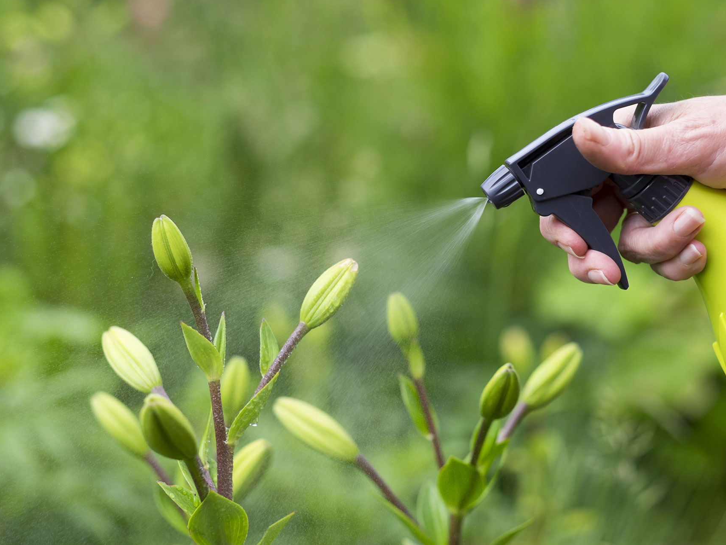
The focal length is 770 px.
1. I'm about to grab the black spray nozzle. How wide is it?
About 107 millimeters, judging by the image.
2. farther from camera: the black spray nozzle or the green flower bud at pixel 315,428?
The black spray nozzle is more distant.
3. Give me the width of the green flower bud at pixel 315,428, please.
About 18 millimeters.
